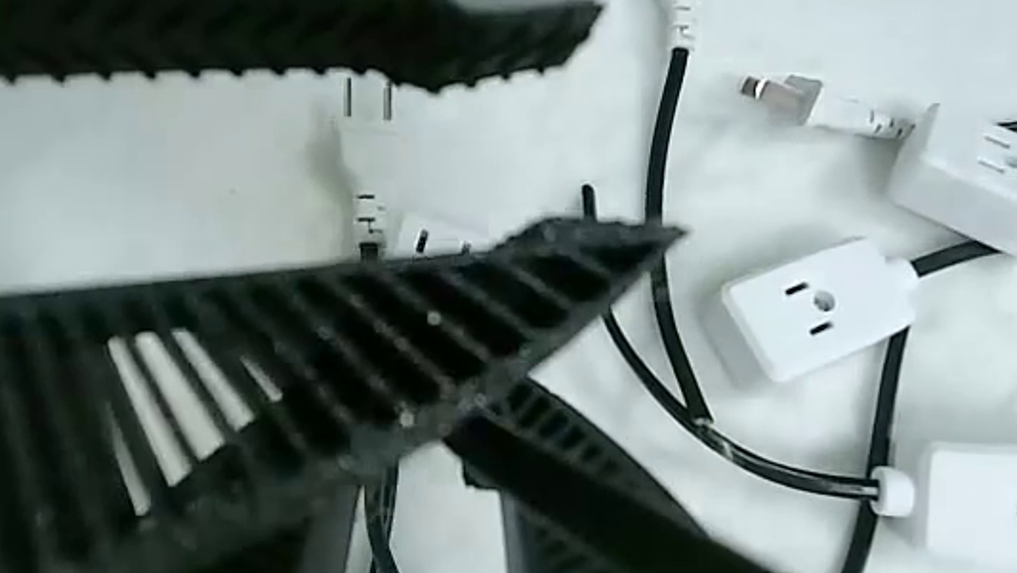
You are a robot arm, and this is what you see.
the white rectangular outlet socket estimated length - 2 inches.
object width the white rectangular outlet socket - 1 inch.
